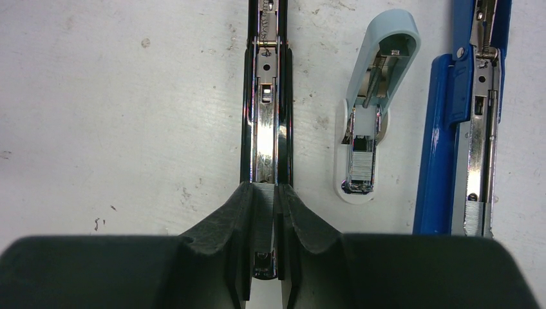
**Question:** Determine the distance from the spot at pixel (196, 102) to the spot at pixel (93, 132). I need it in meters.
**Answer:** 0.08 meters

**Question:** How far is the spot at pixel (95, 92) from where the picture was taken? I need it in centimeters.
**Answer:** 20 centimeters

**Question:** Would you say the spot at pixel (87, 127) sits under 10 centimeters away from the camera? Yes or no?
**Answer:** no

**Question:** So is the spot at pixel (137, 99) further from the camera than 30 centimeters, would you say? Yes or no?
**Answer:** no

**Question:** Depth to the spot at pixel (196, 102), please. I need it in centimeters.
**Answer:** 19 centimeters

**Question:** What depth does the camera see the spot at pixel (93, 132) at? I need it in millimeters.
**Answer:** 194 millimeters

